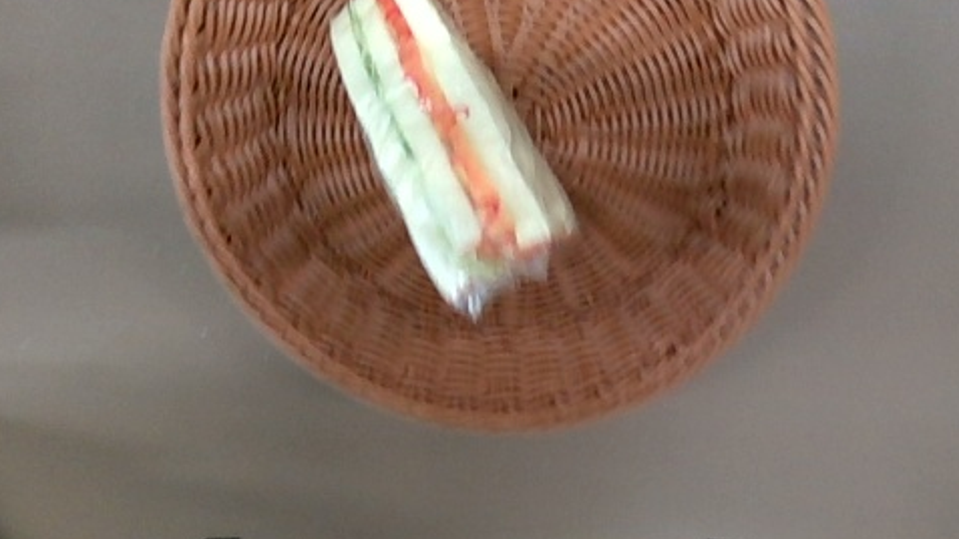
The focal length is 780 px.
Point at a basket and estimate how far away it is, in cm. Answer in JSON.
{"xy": [694, 169], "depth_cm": 38.6}
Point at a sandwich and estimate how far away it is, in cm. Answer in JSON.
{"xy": [443, 135], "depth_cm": 30.1}
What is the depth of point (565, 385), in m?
0.402
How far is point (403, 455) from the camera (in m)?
0.472
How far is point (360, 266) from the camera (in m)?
0.411
